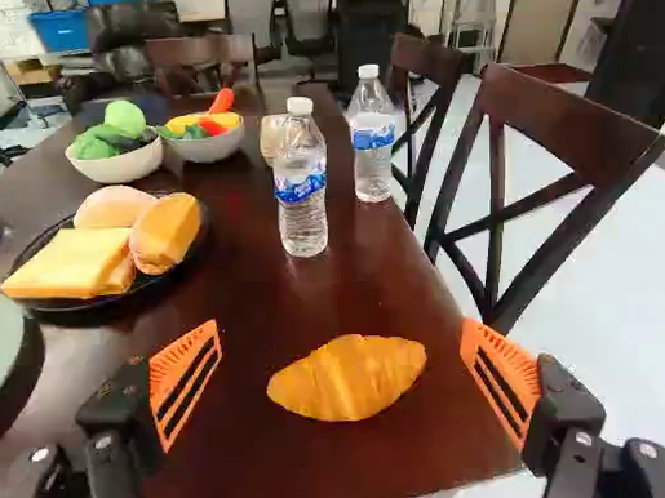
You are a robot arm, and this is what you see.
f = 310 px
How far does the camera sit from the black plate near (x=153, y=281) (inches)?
15.2
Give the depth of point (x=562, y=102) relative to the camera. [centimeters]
46.0
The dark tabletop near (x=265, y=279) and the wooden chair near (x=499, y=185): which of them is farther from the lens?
wooden chair
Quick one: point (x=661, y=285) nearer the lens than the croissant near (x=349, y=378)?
no
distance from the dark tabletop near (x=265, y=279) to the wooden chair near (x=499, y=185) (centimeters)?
49.8
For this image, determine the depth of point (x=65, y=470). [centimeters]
10.2
